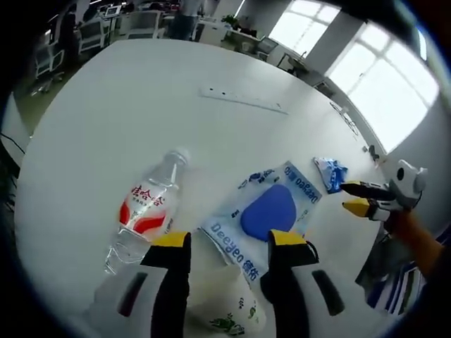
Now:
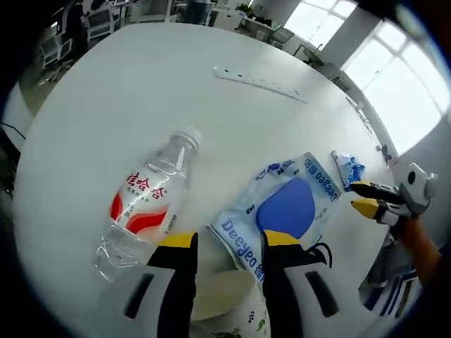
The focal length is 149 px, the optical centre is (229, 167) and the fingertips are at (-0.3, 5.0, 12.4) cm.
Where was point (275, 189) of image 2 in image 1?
[257, 195]
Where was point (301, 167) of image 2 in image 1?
[281, 174]
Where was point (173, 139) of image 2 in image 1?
[166, 158]
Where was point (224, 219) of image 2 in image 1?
[213, 222]
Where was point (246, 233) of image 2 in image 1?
[232, 233]
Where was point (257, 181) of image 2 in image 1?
[240, 189]
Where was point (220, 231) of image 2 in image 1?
[210, 232]
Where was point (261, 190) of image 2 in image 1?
[244, 197]
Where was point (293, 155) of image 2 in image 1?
[273, 165]
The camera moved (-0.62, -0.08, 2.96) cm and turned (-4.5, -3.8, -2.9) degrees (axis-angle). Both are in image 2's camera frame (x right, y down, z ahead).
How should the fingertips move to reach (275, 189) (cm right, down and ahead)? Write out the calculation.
Match in image 1: (257, 195)
Lens distortion: small
Corrected for the turn = (257, 195) rotated by (4.5, 3.8, 2.9) degrees = (266, 185)
Shift in x = 266 - 275 = -9 px, too small to triangulate
Depth by eye ≈ 18.7 cm
Right of the camera ≈ 6.0 cm
Down from the camera ≈ 2.8 cm
Offset = (right, down, depth) - fingertips = (6.0, 2.8, 18.7) - (-0.3, 5.0, 12.4) = (6.3, -2.2, 6.3) cm
Between the fingers? no
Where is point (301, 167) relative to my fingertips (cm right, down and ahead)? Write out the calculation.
Match in image 1: (281, 174)
Lens distortion: small
Corrected for the turn = (281, 174) rotated by (4.5, 3.8, 2.9) degrees = (292, 165)
Shift in x = 292 - 301 = -9 px, too small to triangulate
Depth by eye ≈ 22.3 cm
Right of the camera ≈ 11.8 cm
Down from the camera ≈ 0.0 cm
Offset = (right, down, depth) - fingertips = (11.8, 0.0, 22.3) - (-0.3, 5.0, 12.4) = (12.1, -5.0, 9.9) cm
Between the fingers? no
